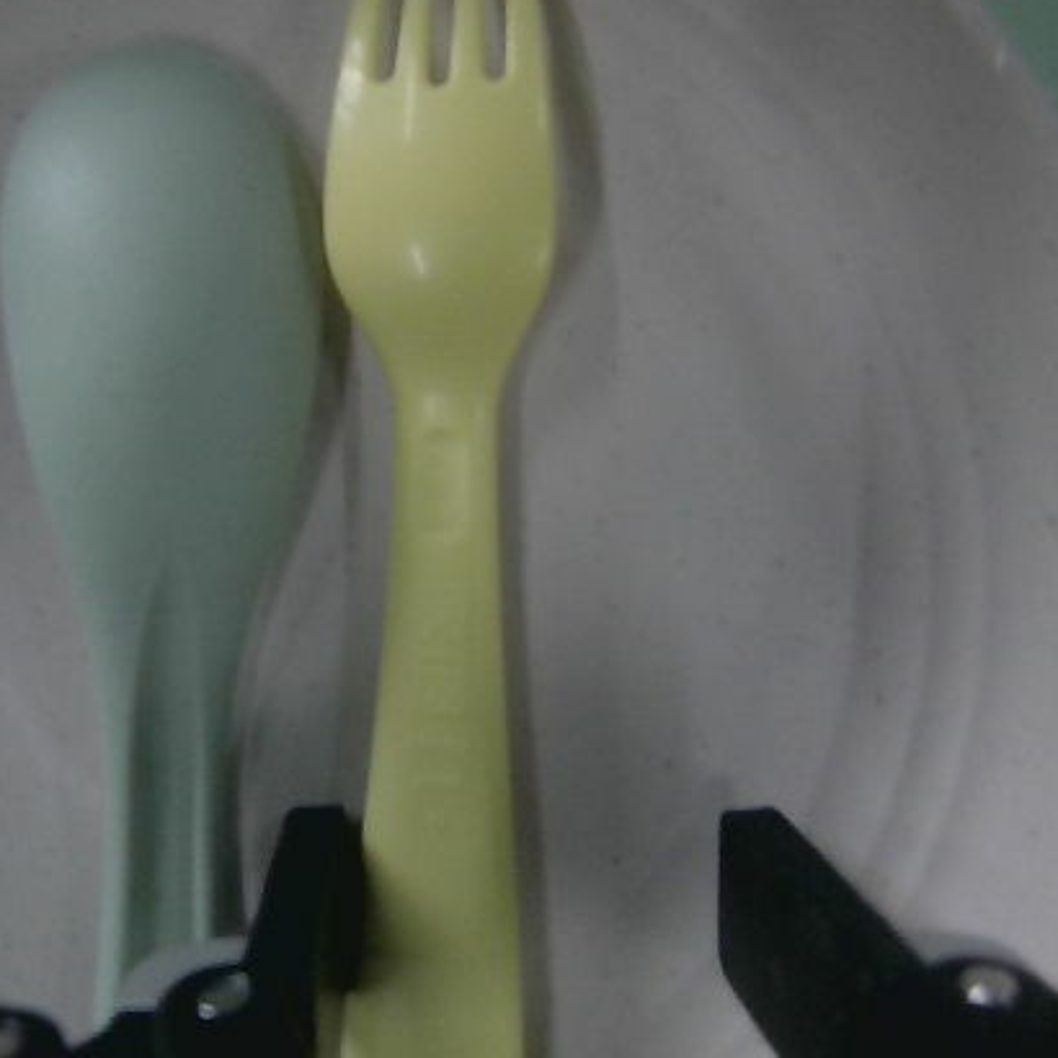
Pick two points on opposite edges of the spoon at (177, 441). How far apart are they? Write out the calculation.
Real span ≈ 10.8 cm
Opposite edges: (133, 44), (232, 929)
Span in pixels = sqrt((232 - 133)^2 + (929 - 44)^2) = 891 px
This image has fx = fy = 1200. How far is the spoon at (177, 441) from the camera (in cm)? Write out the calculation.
Distance from the camera = focal length * real span / span in pixels = 1200 * 10.8 / 891 = 14.5 cm
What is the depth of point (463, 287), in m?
0.139
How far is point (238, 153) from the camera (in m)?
0.141
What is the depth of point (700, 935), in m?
0.151
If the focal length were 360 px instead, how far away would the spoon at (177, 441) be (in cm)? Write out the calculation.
Distance from the camera = focal length * real span / span in pixels = 360 * 10.8 / 891 = 4.4 cm
